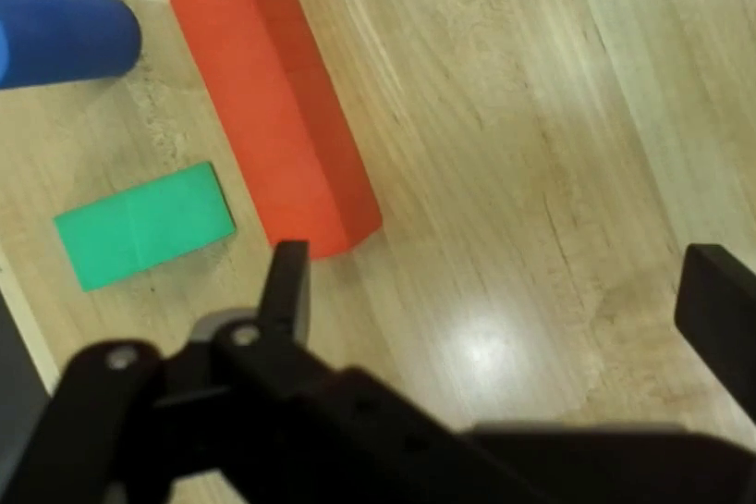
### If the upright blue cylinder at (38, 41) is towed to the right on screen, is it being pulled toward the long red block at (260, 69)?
Yes.

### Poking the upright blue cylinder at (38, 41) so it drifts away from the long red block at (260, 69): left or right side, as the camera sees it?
Right.

